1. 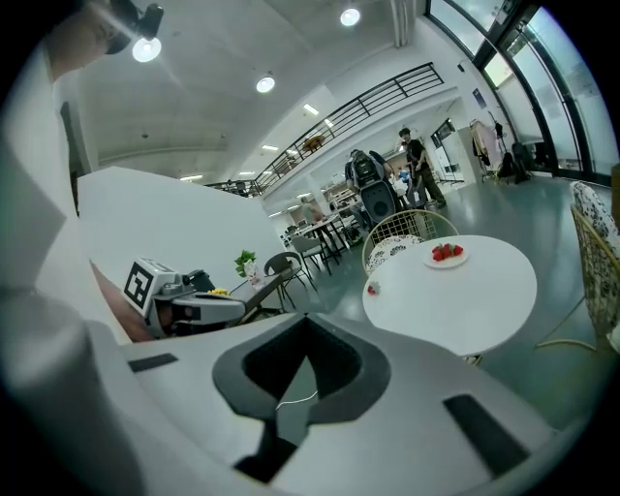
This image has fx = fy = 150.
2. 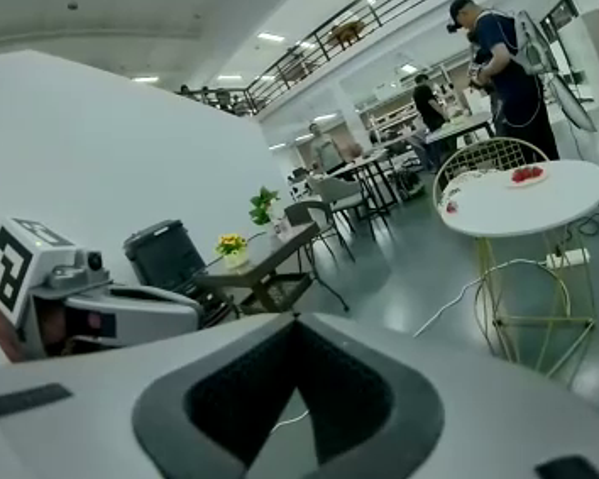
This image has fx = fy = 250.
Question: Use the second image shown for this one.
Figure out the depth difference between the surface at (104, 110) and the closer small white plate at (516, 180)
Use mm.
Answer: My estimate is 1629 mm.

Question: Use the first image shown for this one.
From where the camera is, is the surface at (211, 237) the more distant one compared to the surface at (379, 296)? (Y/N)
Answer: Y

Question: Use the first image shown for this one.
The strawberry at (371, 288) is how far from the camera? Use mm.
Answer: Estimated at 417 mm.

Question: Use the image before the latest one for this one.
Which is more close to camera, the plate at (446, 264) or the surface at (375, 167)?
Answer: Pretty sure it's the plate at (446, 264).

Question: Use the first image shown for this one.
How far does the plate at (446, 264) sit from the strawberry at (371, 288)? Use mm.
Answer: That's roughly 242 mm.

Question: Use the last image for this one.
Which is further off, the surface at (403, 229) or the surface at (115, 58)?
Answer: The surface at (115, 58) is farther.

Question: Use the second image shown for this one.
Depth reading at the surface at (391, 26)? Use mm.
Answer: Maybe 3420 mm.

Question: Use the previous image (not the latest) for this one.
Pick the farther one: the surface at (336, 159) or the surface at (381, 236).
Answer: Looks like the surface at (336, 159).

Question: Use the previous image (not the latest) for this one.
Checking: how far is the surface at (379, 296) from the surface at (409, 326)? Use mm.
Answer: ~142 mm

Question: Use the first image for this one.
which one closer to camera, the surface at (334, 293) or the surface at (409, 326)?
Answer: The surface at (409, 326), it seems.

